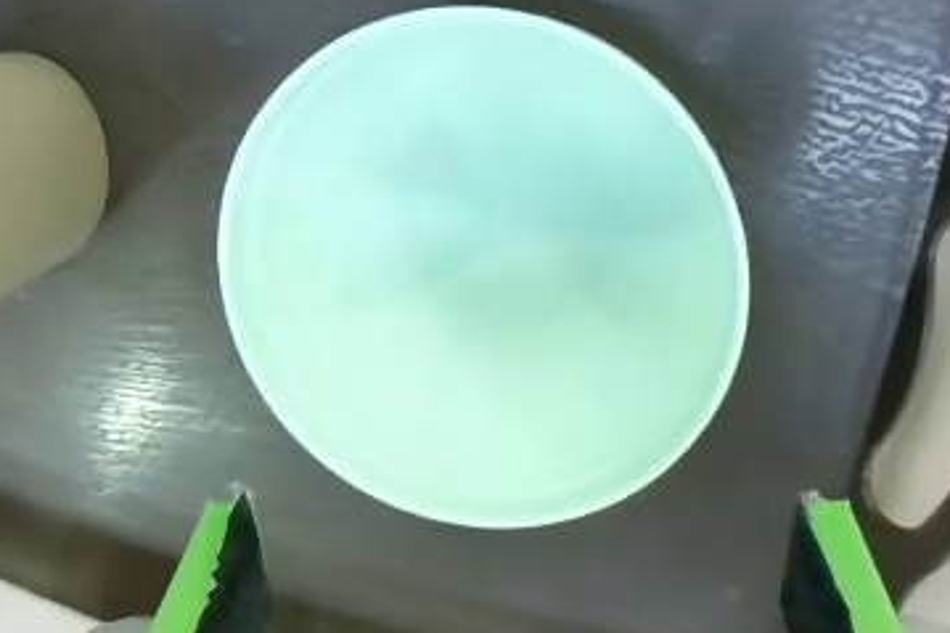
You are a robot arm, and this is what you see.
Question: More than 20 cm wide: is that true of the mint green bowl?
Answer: No.

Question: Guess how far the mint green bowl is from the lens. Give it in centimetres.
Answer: About 23.5 cm.

